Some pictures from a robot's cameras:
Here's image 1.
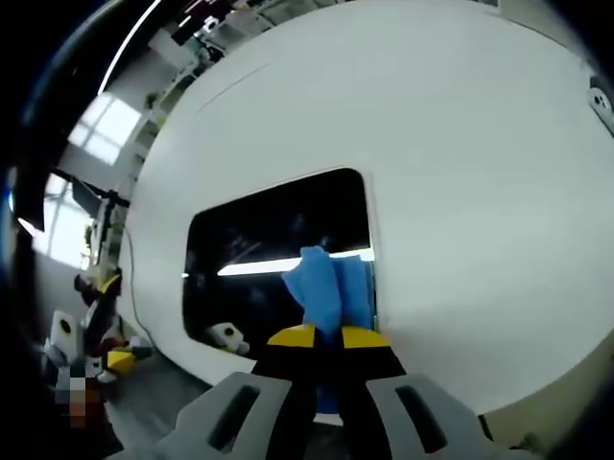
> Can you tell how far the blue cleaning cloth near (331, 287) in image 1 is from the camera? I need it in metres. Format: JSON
{"value_m": 0.110}
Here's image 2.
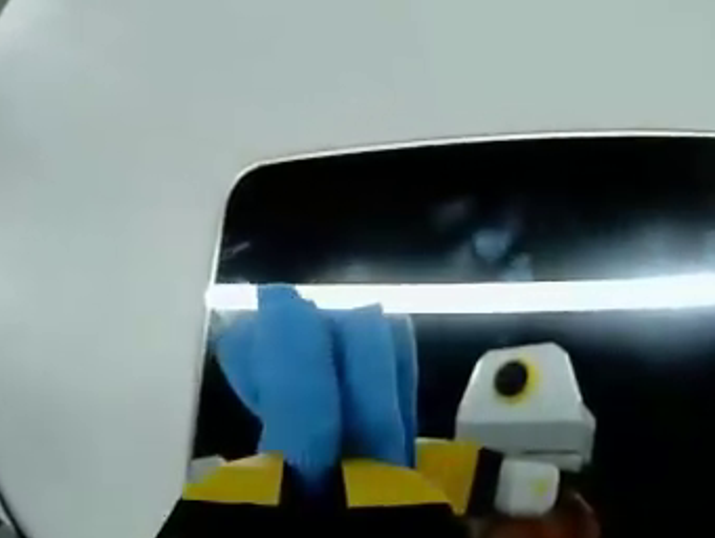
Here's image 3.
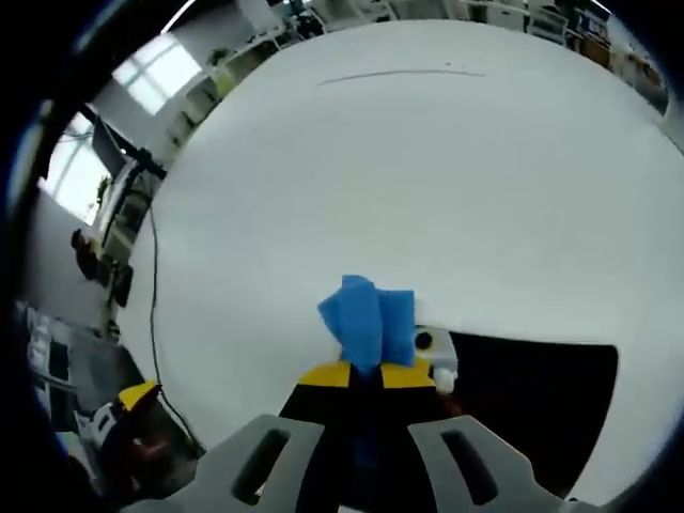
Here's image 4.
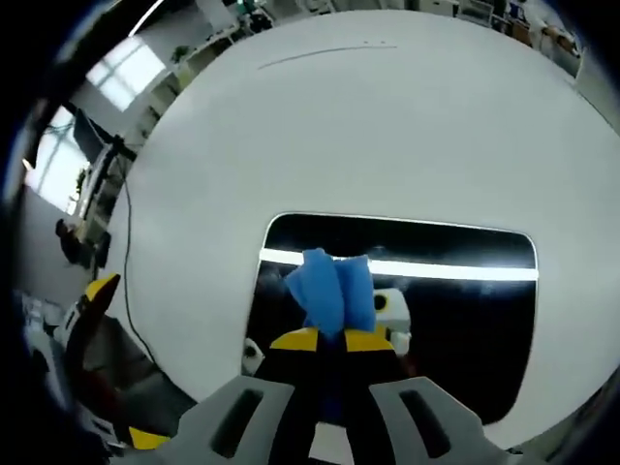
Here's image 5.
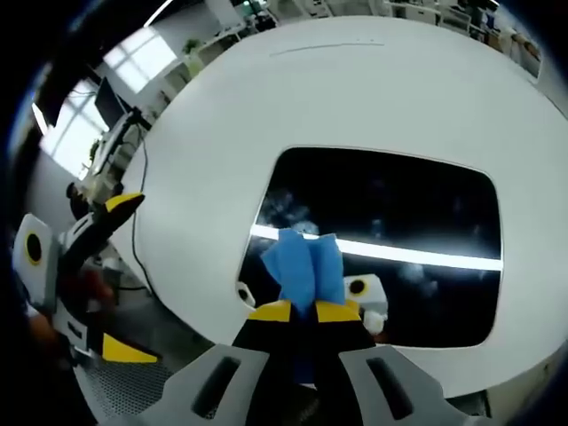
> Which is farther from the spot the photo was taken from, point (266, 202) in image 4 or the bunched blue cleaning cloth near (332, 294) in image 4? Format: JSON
{"value": "point (266, 202) in image 4"}
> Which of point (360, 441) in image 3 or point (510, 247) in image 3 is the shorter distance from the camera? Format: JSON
{"value": "point (360, 441) in image 3"}
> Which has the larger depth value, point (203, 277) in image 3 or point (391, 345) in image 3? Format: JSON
{"value": "point (203, 277) in image 3"}
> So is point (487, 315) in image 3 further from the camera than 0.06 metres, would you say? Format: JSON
{"value": true}
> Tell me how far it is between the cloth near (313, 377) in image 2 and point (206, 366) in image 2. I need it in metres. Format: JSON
{"value_m": 0.067}
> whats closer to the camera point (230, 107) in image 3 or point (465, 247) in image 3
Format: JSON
{"value": "point (465, 247) in image 3"}
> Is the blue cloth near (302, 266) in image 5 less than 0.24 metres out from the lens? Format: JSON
{"value": true}
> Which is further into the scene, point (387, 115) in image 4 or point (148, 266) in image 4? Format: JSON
{"value": "point (148, 266) in image 4"}
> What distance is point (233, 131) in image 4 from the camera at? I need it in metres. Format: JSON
{"value_m": 0.240}
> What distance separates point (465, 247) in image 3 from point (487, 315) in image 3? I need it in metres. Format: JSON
{"value_m": 0.052}
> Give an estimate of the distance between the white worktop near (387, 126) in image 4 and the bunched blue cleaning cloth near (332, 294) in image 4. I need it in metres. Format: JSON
{"value_m": 0.164}
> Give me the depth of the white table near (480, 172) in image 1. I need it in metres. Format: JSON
{"value_m": 0.116}
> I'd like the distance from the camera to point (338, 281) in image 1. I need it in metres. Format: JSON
{"value_m": 0.116}
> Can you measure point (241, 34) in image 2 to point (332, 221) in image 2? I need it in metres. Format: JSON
{"value_m": 0.129}
